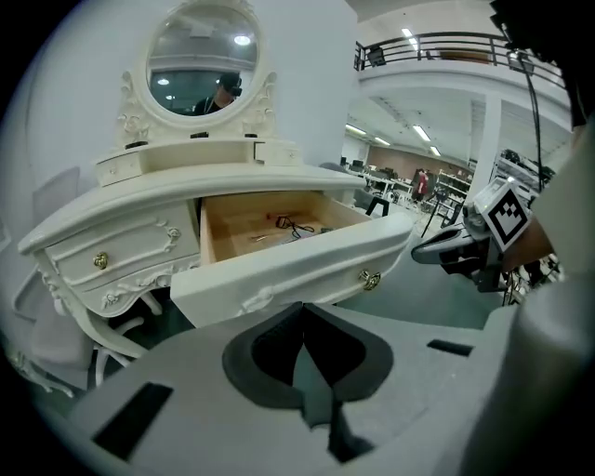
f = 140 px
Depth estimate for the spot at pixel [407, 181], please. around 5412 mm
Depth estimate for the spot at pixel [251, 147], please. around 446 mm
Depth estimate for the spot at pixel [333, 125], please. around 698 mm
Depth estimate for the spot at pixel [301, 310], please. around 95 mm
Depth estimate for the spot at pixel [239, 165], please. around 402 mm
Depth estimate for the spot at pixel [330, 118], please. around 666 mm
